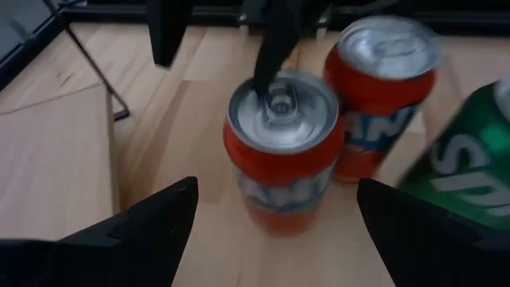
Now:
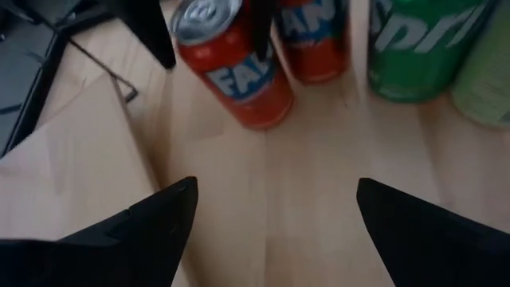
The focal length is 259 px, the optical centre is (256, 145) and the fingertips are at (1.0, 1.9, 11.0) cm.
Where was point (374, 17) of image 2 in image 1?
[447, 157]
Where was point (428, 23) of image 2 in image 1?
out of view
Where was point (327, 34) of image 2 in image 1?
[378, 147]
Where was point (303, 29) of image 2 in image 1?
[360, 135]
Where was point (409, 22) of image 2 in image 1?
[497, 186]
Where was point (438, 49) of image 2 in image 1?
[507, 217]
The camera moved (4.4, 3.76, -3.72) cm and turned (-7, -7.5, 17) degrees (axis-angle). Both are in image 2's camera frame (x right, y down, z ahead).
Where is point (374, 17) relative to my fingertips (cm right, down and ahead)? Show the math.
Same point in image 1: (447, 157)
Lens distortion: small
Without the rotation = (447, 157) rotated by (7, 7.5, -17) degrees = (498, 56)
Shift in x = 498 - 374 = 124 px
Pixels from centre = 498 - 256 = 242 px
Depth = (focal length · move right - pixels from centre · move ahead) / shift = (259 · 4.4 - 242 · (-3.72)) / 124 = (1139.6 - (-900.24)) / 124 = 2039.84 / 124 = 16.5 cm
Right of the camera ≈ 7.6 cm
Down from the camera ≈ -8.3 cm
From the fingertips = (right, down, depth) - fingertips = (7.6, -8.3, 16.5) - (1.0, 1.9, 11.0) = (6.6, -10.2, 5.5) cm
If I closed now, would that point be between the fingertips? no
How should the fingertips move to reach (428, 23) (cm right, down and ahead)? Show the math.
Same point in image 1: out of view, so can't triangulate
Estimated depth ≈ 13.9 cm
Right of the camera ≈ 9.4 cm
Down from the camera ≈ -6.7 cm
From the fingertips = (right, down, depth) - fingertips = (9.4, -6.7, 13.9) - (1.0, 1.9, 11.0) = (8.4, -8.6, 2.9) cm
If I closed now, would that point be between the fingertips? no
